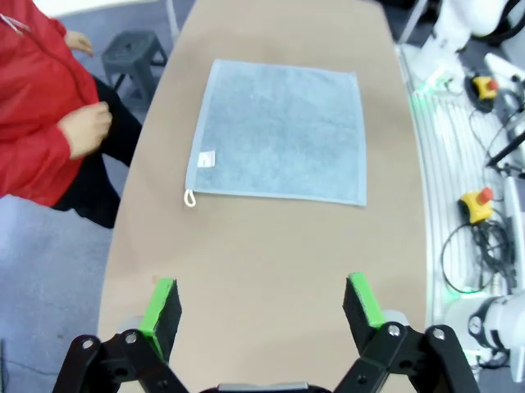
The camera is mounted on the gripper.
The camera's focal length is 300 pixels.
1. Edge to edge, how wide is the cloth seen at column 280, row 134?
353 mm
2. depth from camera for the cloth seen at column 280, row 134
590 mm
